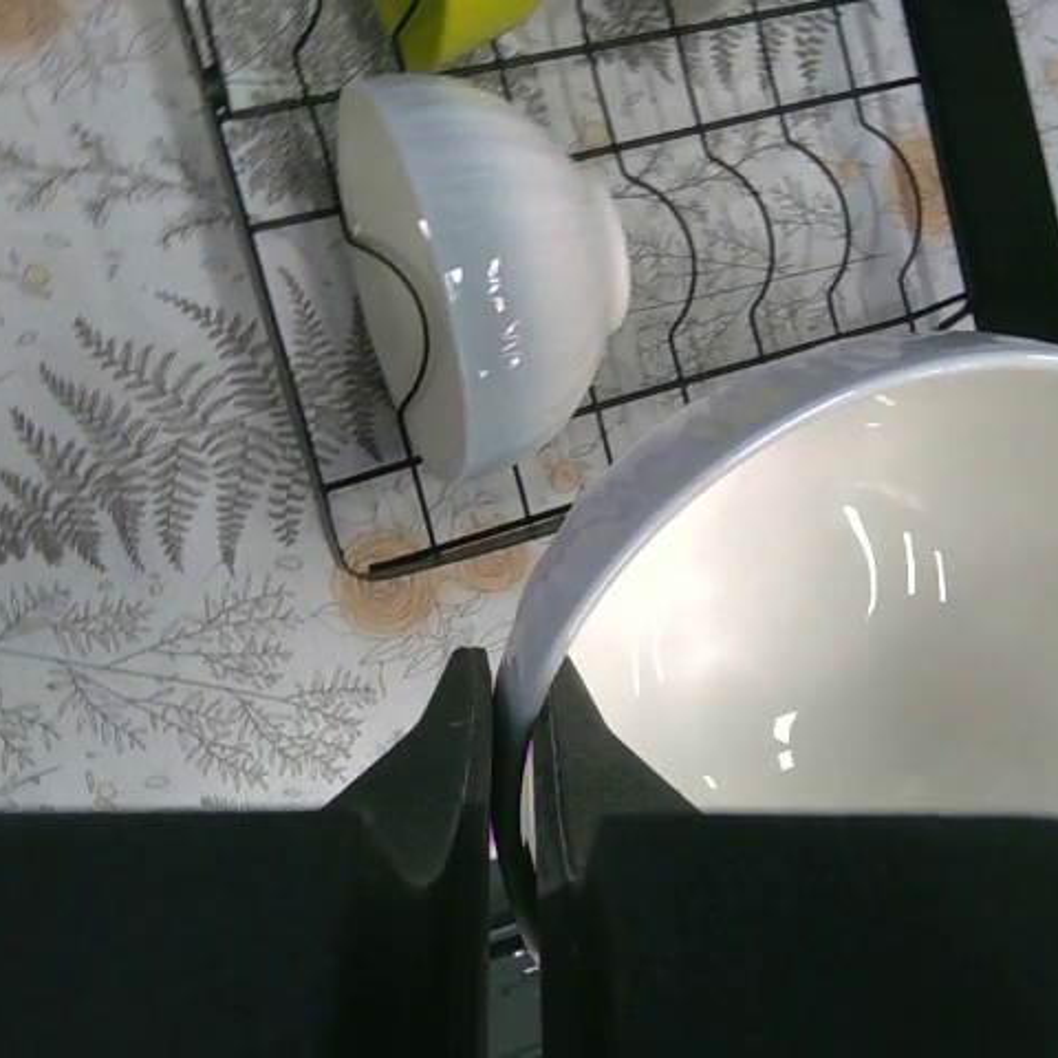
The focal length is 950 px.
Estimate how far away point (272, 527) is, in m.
0.34
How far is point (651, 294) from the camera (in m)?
0.38
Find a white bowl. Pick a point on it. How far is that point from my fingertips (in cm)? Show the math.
Where the fingertips would meet: pixel (523, 659), depth ≈ 14.9 cm
White bowl: pixel (472, 199), depth ≈ 23.2 cm
Forward = object depth − fingertip depth = 23.2 − 14.9 = 8.3 cm
Right of the fingertips ≈ -1.4 cm
Down from the fingertips ≈ -10.2 cm
Straight-line distance = √(forward² + right² + down²) = √(8.3² + (-1.4)² + (-10.2)²) = 13.2 cm
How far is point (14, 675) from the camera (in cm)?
32.1
